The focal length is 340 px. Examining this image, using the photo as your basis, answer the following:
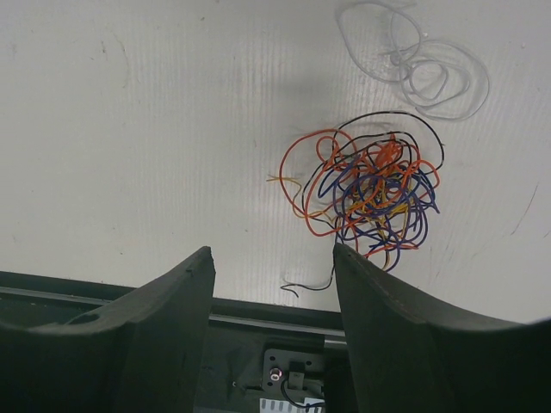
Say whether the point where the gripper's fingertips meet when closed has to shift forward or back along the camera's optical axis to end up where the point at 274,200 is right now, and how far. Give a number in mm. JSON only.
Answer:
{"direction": "forward", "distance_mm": 157}

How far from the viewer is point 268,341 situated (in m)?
0.371

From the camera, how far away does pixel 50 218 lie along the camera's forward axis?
0.335 metres

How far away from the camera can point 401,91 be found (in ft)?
0.858

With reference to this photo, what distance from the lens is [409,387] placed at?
68mm

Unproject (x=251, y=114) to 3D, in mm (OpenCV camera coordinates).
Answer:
(-20, -81, 278)

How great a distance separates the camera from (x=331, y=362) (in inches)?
14.32

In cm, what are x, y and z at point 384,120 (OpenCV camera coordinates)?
(8.7, -7.3, 27.1)

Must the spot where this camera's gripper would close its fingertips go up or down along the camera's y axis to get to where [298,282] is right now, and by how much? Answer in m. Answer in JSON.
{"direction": "down", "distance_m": 0.055}

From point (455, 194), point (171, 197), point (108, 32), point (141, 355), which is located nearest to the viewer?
point (141, 355)

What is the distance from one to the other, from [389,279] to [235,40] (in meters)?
0.228

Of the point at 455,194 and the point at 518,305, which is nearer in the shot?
the point at 455,194

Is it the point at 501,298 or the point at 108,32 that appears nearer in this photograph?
the point at 108,32

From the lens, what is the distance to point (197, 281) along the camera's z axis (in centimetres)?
11.6

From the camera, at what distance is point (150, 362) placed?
74mm

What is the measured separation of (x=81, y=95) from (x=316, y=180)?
0.213 m

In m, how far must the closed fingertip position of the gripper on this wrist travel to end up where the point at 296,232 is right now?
0.169

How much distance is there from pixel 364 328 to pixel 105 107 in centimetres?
28.3

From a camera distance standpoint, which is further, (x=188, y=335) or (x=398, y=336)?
(x=188, y=335)

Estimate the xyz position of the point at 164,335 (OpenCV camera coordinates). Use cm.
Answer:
(-2.8, 3.1, 8.4)

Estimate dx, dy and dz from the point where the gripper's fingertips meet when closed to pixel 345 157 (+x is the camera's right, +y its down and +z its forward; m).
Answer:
(0.058, -0.061, 0.125)

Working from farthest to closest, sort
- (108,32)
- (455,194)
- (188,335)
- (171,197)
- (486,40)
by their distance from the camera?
(171,197) > (455,194) > (108,32) > (486,40) > (188,335)

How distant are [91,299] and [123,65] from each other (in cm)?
25.4

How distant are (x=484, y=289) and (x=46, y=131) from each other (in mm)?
436

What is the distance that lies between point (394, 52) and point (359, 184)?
0.335 ft

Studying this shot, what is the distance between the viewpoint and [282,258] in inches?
12.99

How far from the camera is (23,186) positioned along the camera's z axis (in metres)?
0.323
